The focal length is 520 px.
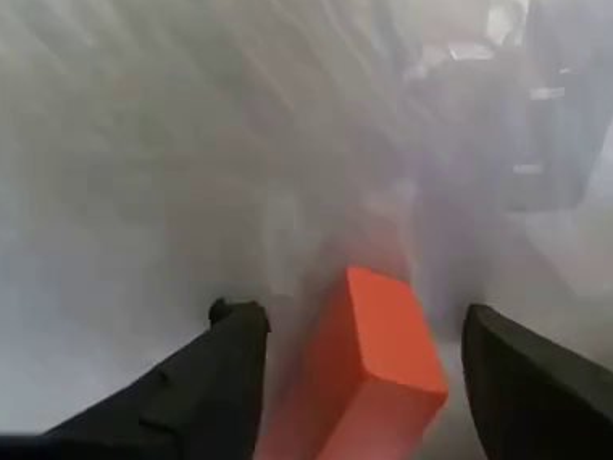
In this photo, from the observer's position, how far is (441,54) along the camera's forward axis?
9.1cm

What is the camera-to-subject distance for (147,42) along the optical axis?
91mm

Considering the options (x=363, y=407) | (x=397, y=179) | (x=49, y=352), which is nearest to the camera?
(x=363, y=407)

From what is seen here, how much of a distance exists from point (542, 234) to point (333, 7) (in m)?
0.06

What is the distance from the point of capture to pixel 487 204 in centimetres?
10.4

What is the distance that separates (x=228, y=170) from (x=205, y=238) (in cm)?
1.6

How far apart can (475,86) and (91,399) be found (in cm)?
11.7

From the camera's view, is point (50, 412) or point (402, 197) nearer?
point (402, 197)

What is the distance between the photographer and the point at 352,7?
87 millimetres

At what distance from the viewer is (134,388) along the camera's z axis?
67mm

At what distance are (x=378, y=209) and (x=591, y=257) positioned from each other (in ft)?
0.16

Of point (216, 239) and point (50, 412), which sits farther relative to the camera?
point (50, 412)

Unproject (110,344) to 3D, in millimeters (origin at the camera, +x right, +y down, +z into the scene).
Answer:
(-47, 27, 125)

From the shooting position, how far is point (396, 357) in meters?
0.09

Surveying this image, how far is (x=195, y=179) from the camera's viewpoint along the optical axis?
104 millimetres

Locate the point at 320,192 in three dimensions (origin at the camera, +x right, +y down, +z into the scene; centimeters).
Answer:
(0.3, -0.7, 10.4)

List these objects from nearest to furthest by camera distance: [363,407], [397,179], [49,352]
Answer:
1. [363,407]
2. [397,179]
3. [49,352]

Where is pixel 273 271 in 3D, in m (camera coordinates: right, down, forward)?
(-0.007, 0.009, 0.114)

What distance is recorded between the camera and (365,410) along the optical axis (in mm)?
82

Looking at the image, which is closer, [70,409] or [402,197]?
[402,197]

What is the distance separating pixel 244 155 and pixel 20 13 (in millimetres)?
44

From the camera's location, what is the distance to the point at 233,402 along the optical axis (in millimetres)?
75

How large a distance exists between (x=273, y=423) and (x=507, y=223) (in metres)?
0.07
